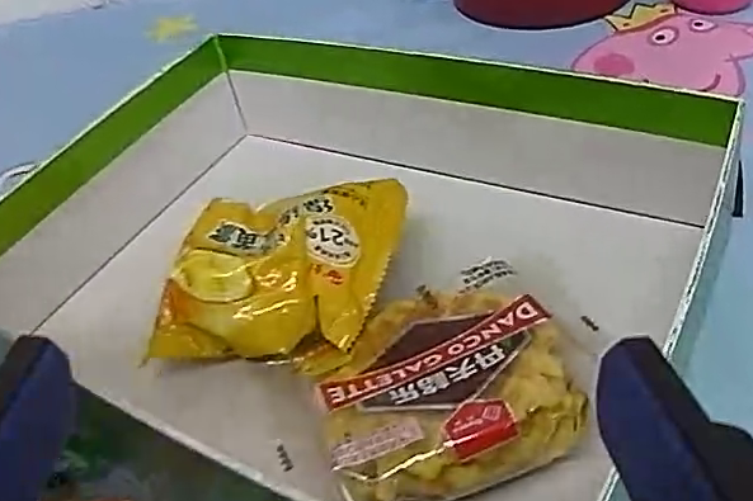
Tip to tip, the yellow packet at (262, 279) measures about 9.2 centimetres.
When the cardboard box at (587, 182) and the yellow packet at (262, 279) are compared by camera distance, the farther is the cardboard box.
